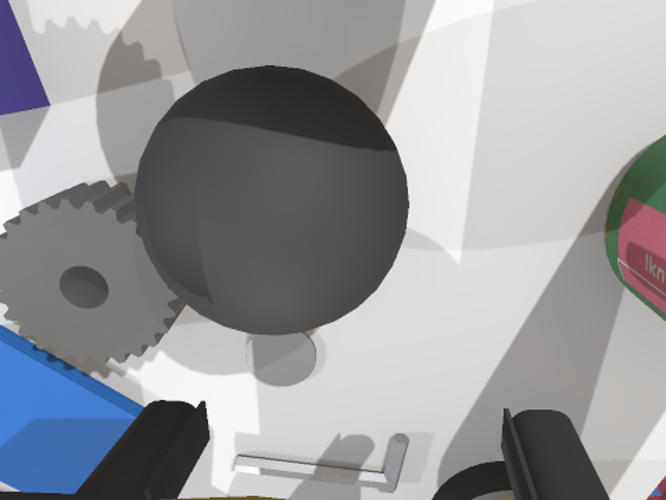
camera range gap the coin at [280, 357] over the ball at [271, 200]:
8.6 cm
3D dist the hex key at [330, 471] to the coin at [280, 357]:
5.4 cm
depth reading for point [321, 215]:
10.1 cm
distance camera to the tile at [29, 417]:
19.2 cm
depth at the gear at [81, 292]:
16.3 cm
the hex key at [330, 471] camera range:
20.0 cm
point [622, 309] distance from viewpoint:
17.5 cm
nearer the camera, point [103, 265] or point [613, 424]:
Point [103, 265]
